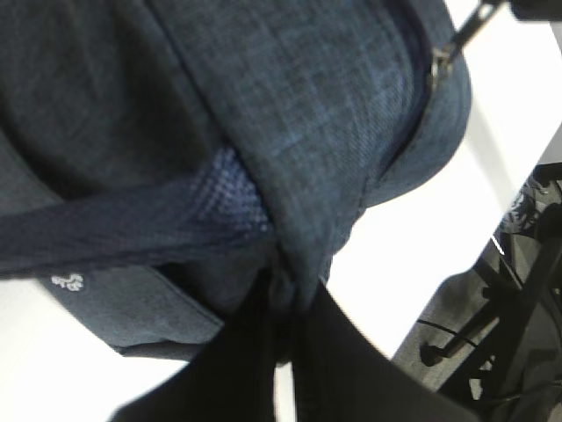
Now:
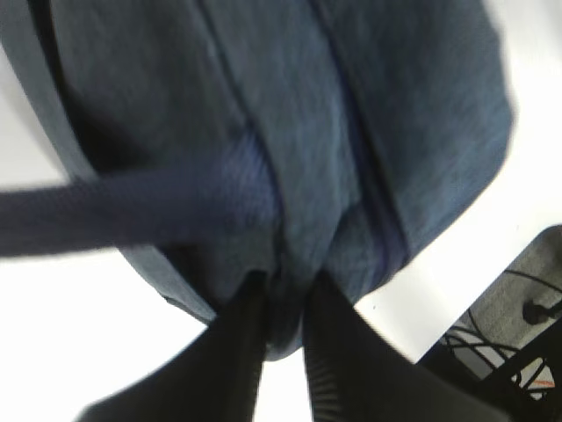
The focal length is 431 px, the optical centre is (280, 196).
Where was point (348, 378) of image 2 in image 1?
on the gripper
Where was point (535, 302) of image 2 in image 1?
[429, 344]
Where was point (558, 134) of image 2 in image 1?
[447, 190]
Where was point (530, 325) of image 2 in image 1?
[428, 367]
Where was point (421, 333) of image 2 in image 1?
hidden
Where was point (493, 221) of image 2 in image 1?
[403, 274]
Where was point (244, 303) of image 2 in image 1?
on the gripper
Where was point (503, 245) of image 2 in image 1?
[414, 296]
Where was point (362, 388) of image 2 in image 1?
on the gripper
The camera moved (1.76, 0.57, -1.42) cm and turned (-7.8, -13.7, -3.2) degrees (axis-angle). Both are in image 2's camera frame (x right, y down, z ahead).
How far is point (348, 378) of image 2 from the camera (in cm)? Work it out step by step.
In image 1: it moves with the camera, so can't triangulate
Estimated depth ≈ 6.8 cm
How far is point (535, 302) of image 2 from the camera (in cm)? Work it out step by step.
In image 1: (429, 344)
Lens distortion: small
With the camera's turn undone = (429, 344) rotated by (7.8, 13.7, 3.2) degrees = (540, 306)
Shift in x = 540 - 535 = 5 px, too small to triangulate
Estimated depth ≈ 143.8 cm
